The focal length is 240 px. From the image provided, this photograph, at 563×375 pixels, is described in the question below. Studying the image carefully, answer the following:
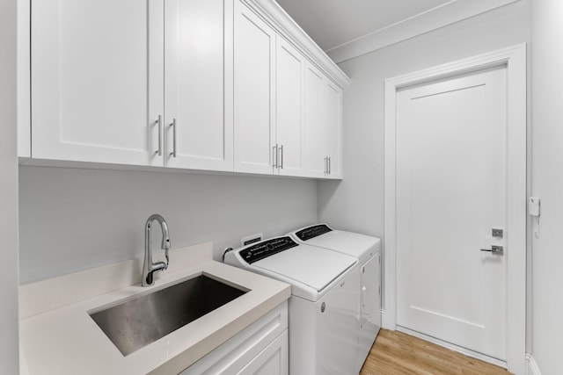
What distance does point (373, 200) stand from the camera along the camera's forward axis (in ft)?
7.45

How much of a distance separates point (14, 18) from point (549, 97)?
2.08 m

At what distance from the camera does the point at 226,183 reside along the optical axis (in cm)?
164

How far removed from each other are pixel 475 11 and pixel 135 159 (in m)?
2.47

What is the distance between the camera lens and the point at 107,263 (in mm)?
1089

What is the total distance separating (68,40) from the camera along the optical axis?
713mm

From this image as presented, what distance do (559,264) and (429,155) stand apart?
1.10 meters

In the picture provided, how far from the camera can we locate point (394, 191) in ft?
7.11

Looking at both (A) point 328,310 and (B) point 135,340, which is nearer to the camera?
(B) point 135,340

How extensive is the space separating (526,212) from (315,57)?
6.01ft

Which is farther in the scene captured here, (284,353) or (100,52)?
(284,353)

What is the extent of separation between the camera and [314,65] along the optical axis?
1.91 metres

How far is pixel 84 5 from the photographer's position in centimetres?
75

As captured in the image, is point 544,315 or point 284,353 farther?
point 544,315

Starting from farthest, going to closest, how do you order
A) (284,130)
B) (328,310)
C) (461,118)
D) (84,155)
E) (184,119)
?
(461,118) > (284,130) > (328,310) > (184,119) > (84,155)

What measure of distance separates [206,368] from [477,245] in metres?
2.06

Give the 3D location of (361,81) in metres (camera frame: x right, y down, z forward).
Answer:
(0.77, -1.02, 2.33)

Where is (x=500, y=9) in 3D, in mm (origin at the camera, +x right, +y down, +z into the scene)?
(1556, -1266, 1724)

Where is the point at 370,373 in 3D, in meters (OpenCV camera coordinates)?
(0.62, 1.29, 1.68)

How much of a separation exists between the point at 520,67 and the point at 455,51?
438 millimetres

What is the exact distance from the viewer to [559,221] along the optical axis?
3.82 feet

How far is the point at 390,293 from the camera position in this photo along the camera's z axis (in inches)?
85.9

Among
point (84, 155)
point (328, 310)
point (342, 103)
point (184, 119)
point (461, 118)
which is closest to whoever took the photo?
point (84, 155)
